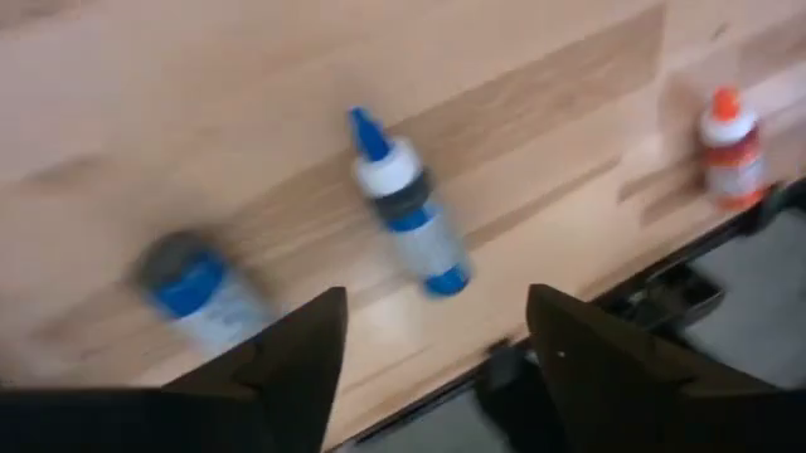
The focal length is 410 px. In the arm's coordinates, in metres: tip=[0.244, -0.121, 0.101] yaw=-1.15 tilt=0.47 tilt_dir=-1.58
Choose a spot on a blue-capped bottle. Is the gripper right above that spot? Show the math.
Blue-capped bottle: at (391, 170)
Going straight down, the gripper lands at: (327, 158)
Gap right in the image ≈ 0.021 m
Gap up in the image ≈ 0.001 m
Image right, in the arm's axes = (cos(yaw), sin(yaw)) = (cos(-1.15), sin(-1.15)) = (0.408, -0.913)
Image up, in the arm's axes = (-sin(yaw), cos(yaw)) = (0.913, 0.408)
Move = gap right × image right + gap up × image up = 0.021 × (0.408, -0.913) + 0.001 × (0.913, 0.408) = (0.009, -0.019) m
Goal = tip + move = (0.244, -0.121) + (0.009, -0.019) = (0.253, -0.140) m
Length of the move = √(0.009² + (-0.019)²) = 0.021 m
Lined up (within 0.02 m)? 0.021 ≥ 0.02, so no
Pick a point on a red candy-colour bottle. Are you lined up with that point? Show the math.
Red candy-colour bottle: at (728, 121)
Going straight down, the gripper lands at: (327, 158)
Gap right in the image ≈ 0.272 m
Gap up in the image ≈ -0.006 m, ignoring height (the point only appears above the landing spot because of the viewpoint)
Image right, in the arm's axes = (cos(yaw), sin(yaw)) = (cos(-1.15), sin(-1.15)) = (0.408, -0.913)
Image up, in the arm's axes = (-sin(yaw), cos(yaw)) = (0.913, 0.408)
Move = gap right × image right + gap up × image up = 0.272 × (0.408, -0.913) + (-0.006) × (0.913, 0.408) = (0.105, -0.251) m
Goal = tip + move = (0.244, -0.121) + (0.105, -0.251) = (0.349, -0.372) m
Length of the move = √(0.105² + (-0.251)²) = 0.272 m
Lined up (within 0.02 m)? 0.272 ≥ 0.02, so no
